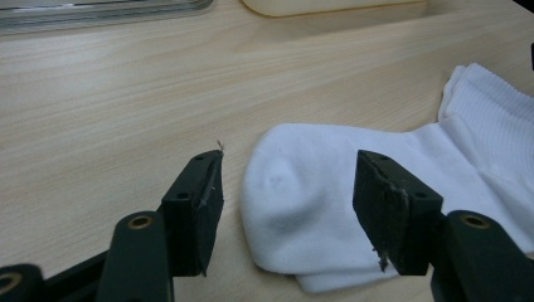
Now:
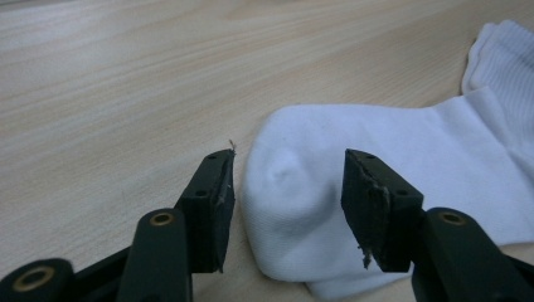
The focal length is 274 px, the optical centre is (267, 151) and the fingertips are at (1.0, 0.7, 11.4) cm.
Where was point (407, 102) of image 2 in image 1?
[389, 127]
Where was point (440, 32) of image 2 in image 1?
[418, 70]
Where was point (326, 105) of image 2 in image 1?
[318, 124]
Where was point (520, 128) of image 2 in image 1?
[489, 153]
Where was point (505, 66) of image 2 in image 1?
[475, 100]
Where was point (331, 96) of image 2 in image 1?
[322, 119]
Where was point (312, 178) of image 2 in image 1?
[304, 183]
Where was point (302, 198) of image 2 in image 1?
[295, 199]
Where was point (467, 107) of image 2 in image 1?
[442, 132]
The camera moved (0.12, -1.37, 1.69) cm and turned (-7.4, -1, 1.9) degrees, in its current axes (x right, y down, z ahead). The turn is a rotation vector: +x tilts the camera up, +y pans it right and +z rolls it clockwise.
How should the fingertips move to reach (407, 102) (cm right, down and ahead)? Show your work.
In image 1: (389, 127)
Lens distortion: small
Corrected for the turn = (389, 127) rotated by (7.4, 1, -1.9) degrees = (396, 86)
Parallax in y = 86 - 102 = -16 px
Pixels from centre = 86 - 151 = -65 px
Depth = (focal length * move down - pixels from centre * move ahead) / parallax = (274 * (-1.37) - (-65) * 1.69) / (-16) = (-375.38 - (-109.85)) / (-16) = -265.53 / (-16) = 16.6 cm
Right of the camera = (x - centre x) * depth / focal length = (407 - 267) * 16.6 / 274 = 8.5 cm
Down from the camera = (y - centre y) * depth / focal length = (102 - 151) * 16.6 / 274 = -3.0 cm
Offset = (right, down, depth) - fingertips = (8.5, -3.0, 16.6) - (1.0, 0.7, 11.4) = (7.5, -3.7, 5.2) cm
Would the fingertips close on that exact spot? no
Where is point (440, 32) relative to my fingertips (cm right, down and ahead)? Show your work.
In image 1: (418, 70)
Lens distortion: small
Corrected for the turn = (418, 70) rotated by (7.4, 1, -1.9) degrees = (429, 23)
Parallax in x = 429 - 440 = -11 px
Pixels from centre = 429 - 267 = 162 px
Depth = (focal length * move right - pixels from centre * move ahead) / parallax = (274 * 0.12 - 162 * 1.69) / (-11) = (32.88 - 273.78) / (-11) = -240.9 / (-11) = 21.9 cm
Right of the camera ≈ 14.0 cm
Down from the camera ≈ -9.6 cm
Offset = (right, down, depth) - fingertips = (14.0, -9.6, 21.9) - (1.0, 0.7, 11.4) = (13.0, -10.3, 10.5) cm
Would the fingertips close on that exact spot? no
